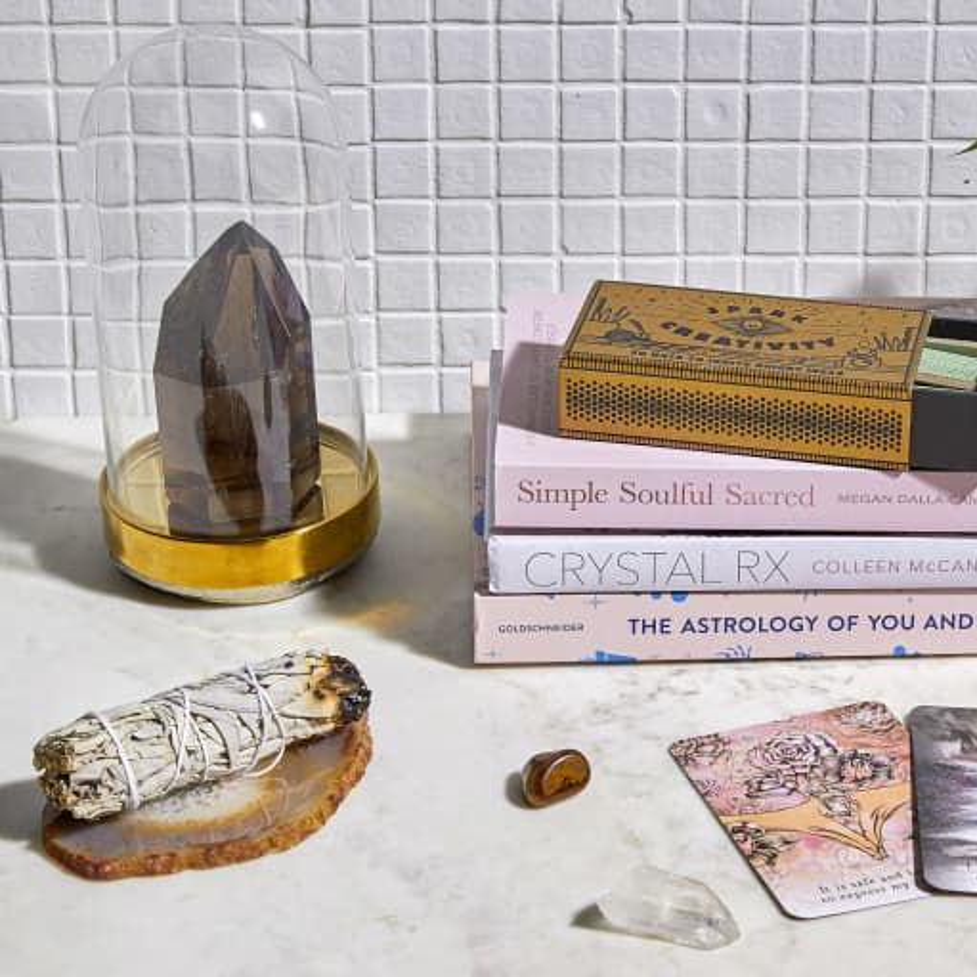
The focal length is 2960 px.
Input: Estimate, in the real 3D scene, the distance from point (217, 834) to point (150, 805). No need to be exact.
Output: 0.03 metres.
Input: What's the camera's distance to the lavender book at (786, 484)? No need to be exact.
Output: 1.02 metres.
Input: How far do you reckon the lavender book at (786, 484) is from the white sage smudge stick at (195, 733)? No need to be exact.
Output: 0.22 metres.
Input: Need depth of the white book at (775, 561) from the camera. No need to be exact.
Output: 1.03 metres.
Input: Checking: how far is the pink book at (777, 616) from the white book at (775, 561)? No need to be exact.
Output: 0.02 metres.
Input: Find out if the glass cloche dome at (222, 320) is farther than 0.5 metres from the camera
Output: Yes.
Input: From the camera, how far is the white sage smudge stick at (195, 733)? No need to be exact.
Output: 0.94 metres.
